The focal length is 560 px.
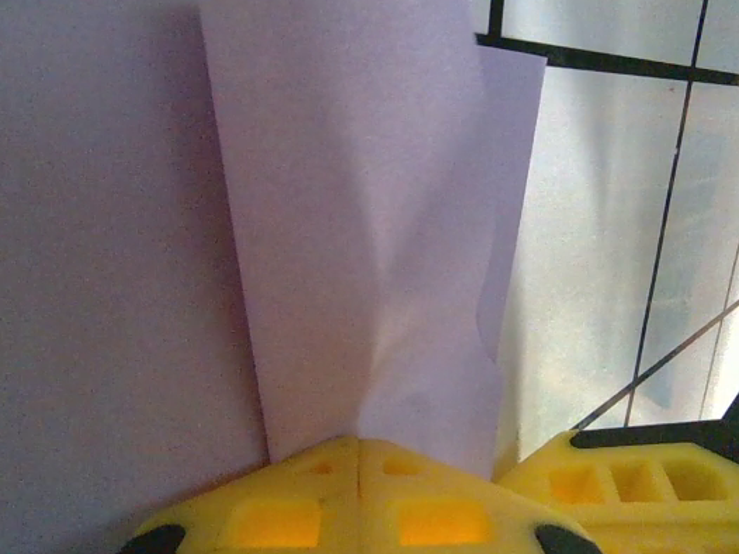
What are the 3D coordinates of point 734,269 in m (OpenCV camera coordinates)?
(0.163, -0.004, 0.253)

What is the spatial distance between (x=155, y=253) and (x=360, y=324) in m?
0.034

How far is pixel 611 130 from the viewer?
0.135m

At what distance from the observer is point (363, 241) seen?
8.2 centimetres

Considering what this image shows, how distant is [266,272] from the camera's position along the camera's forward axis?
0.240 feet

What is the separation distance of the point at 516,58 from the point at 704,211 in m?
0.140

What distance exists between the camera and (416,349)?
0.322ft

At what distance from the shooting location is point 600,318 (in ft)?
0.520

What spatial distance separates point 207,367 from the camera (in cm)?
7.1

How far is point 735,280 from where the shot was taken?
0.855 ft

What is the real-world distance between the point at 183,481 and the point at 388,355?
1.45 inches

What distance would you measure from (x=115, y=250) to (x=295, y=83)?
0.096 ft

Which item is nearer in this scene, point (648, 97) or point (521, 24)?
point (521, 24)

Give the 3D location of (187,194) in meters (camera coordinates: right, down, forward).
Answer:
(-0.021, -0.009, 0.063)

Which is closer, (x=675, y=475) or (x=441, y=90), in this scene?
(x=441, y=90)

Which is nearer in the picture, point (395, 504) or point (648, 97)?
point (395, 504)

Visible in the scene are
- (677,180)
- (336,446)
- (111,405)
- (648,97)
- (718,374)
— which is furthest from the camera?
(718,374)

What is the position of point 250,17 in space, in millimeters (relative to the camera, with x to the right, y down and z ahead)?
(-13, -29, 61)

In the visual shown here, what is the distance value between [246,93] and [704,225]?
0.198 metres

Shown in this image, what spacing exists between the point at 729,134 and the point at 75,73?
219 millimetres

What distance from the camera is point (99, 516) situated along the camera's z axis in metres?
0.065

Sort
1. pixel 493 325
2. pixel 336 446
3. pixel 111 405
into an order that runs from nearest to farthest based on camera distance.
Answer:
pixel 111 405 < pixel 336 446 < pixel 493 325

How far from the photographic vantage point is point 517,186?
0.111 meters
